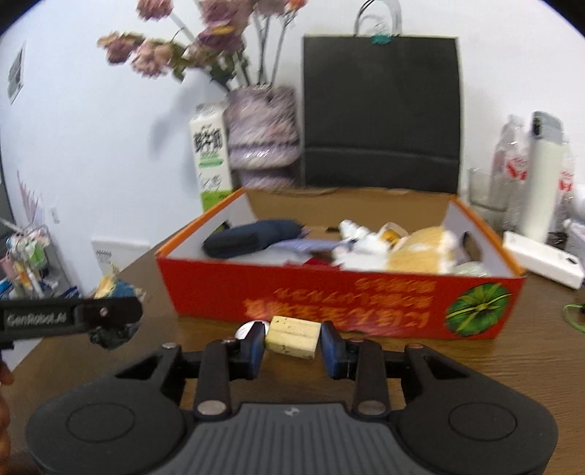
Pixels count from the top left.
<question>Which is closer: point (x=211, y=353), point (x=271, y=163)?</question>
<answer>point (x=211, y=353)</answer>
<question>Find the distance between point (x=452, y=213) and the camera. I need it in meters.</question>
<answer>0.336 metres</answer>
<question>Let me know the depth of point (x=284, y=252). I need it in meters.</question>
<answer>0.268 metres</answer>
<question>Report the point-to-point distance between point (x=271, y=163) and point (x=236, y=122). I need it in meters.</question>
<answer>0.096 metres</answer>
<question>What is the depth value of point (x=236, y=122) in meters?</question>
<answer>0.414 metres</answer>
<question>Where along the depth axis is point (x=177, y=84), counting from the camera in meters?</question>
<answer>0.525 metres</answer>
